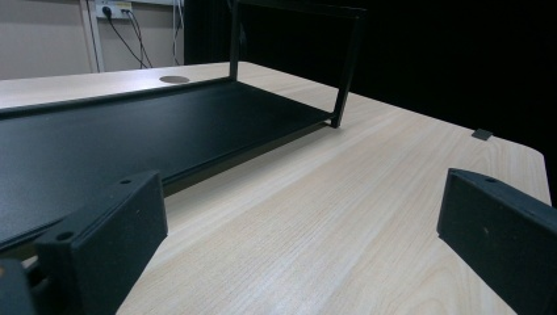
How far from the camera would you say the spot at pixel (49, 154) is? 19.9 centimeters.
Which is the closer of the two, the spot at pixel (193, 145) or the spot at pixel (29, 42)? The spot at pixel (193, 145).
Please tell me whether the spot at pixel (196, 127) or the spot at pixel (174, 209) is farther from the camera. The spot at pixel (196, 127).
